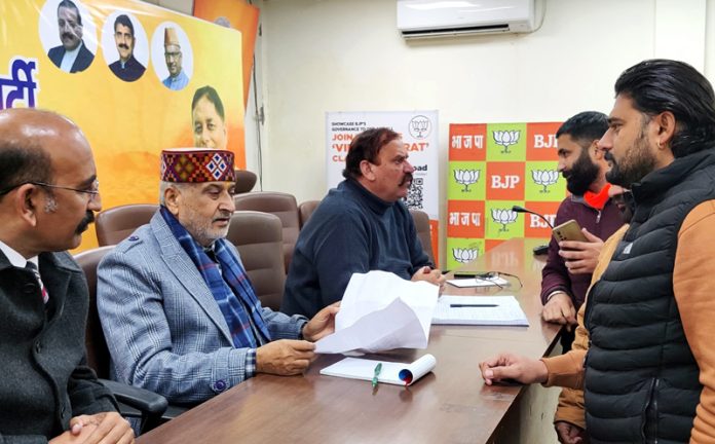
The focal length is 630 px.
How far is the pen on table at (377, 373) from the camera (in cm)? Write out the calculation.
Opposite edges: (379, 362), (374, 387)
True size ≈ 5.9 cm
Size in the image = √((379 - 374)² + (387 - 362)²) = 25 px
Depth = focal length × true size / size in the image = 630 × 5.9 / 25 = 148.7 cm
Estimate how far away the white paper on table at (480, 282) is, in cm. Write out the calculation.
Opposite edges: (447, 283), (507, 281)
True size ≈ 24.9 cm
Size in the image = √((507 - 447)² + (283 - 281)²) = 60 px
Depth = focal length × true size / size in the image = 630 × 24.9 / 60 = 261.4 cm
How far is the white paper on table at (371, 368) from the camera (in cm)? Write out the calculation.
Opposite edges: (320, 371), (435, 366)
True size ≈ 27.5 cm
Size in the image = √((435 - 320)² + (371 - 366)²) = 115 px
Depth = focal length × true size / size in the image = 630 × 27.5 / 115 = 150.7 cm
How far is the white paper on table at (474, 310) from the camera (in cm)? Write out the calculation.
Opposite edges: (434, 310), (524, 312)
True size ≈ 29.6 cm
Size in the image = √((524 - 434)² + (312 - 310)²) = 90 px
Depth = focal length × true size / size in the image = 630 × 29.6 / 90 = 207.2 cm
